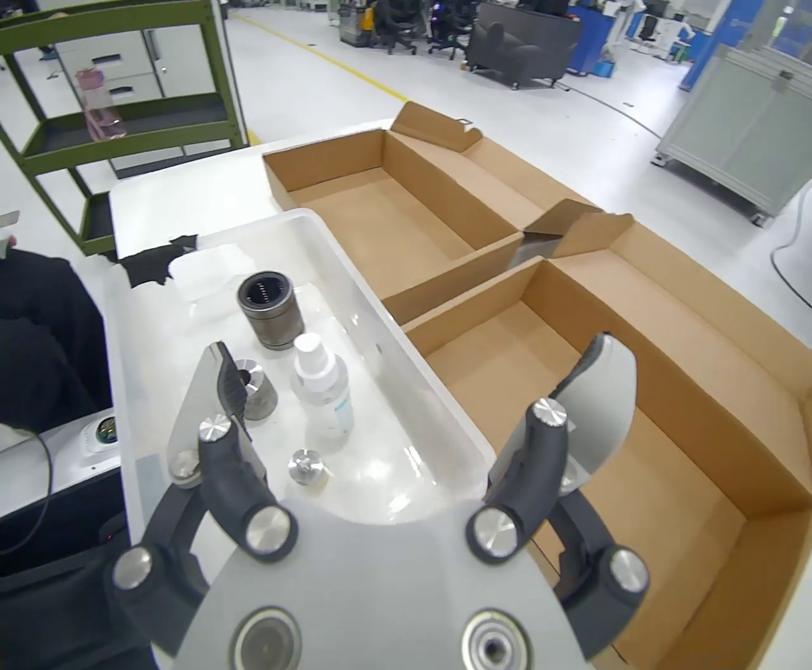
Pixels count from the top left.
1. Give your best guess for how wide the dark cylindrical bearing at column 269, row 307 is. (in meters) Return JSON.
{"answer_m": 0.048}
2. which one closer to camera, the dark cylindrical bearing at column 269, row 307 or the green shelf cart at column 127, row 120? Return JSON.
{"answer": "dark cylindrical bearing"}
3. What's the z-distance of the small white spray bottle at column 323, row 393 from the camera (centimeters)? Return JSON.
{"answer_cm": 20.3}
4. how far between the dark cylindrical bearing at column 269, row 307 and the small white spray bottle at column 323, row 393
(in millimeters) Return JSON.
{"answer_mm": 113}
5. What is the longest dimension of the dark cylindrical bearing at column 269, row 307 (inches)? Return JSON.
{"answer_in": 3.1}
